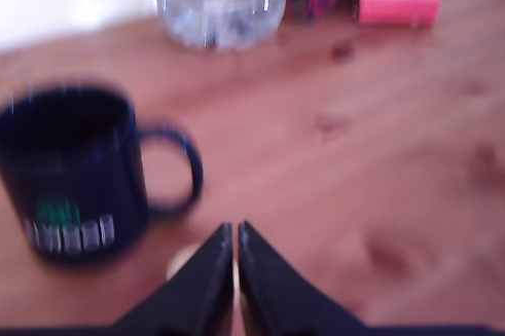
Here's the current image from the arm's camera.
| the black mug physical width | 0.098 m |
